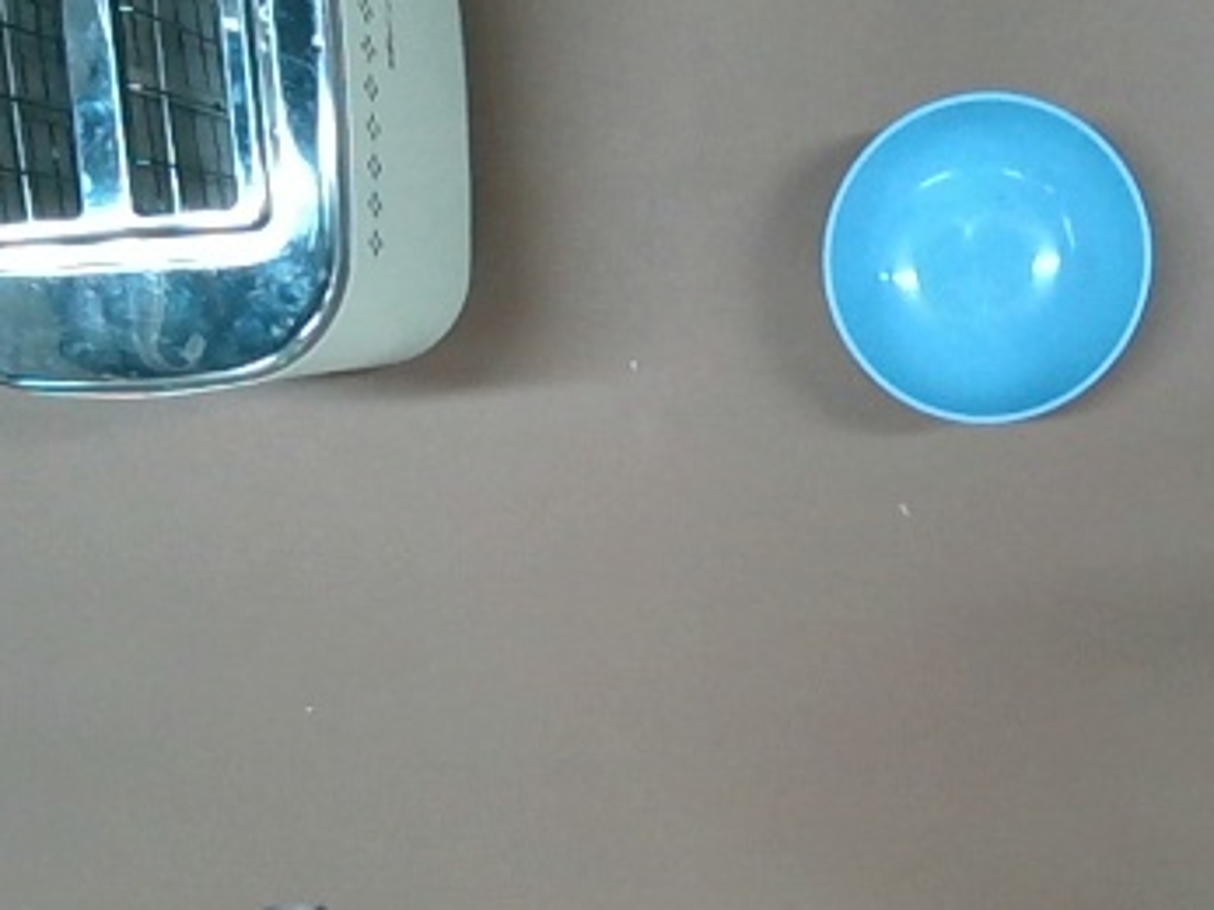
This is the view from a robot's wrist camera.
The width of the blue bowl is 13.7 cm.
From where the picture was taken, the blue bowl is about 58.3 cm away.
